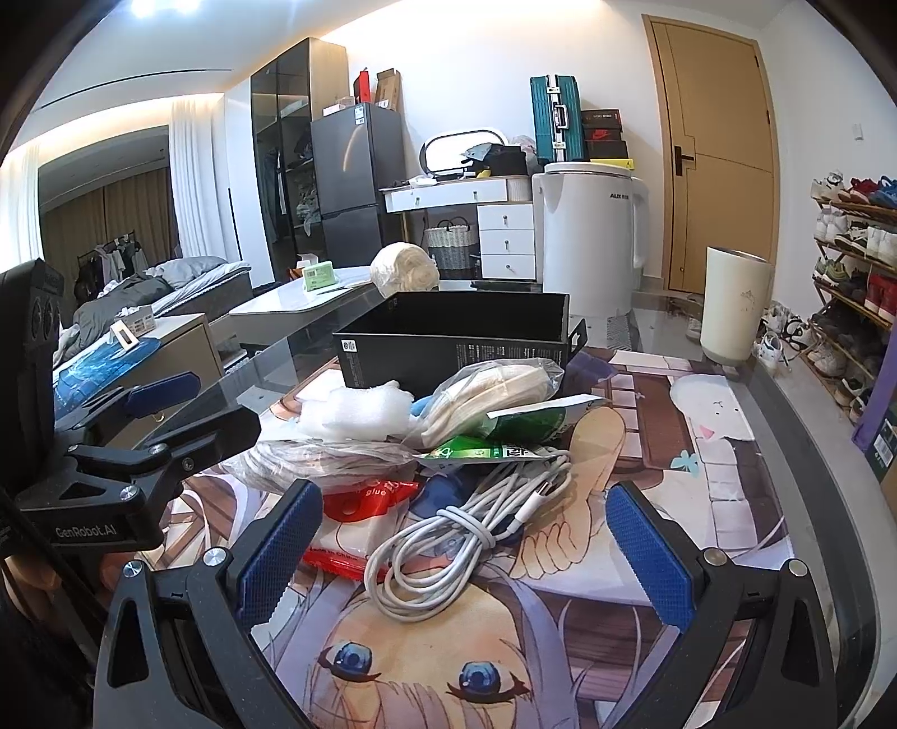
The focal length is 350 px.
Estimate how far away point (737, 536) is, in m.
0.14
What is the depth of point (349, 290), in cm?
109.7
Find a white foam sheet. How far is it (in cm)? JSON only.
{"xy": [352, 411], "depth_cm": 18.7}
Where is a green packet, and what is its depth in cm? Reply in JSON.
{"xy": [505, 443], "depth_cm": 18.2}
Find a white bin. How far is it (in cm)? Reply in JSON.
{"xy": [734, 304], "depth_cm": 28.1}
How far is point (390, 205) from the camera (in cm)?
205.3
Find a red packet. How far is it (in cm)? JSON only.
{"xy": [363, 499], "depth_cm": 17.7}
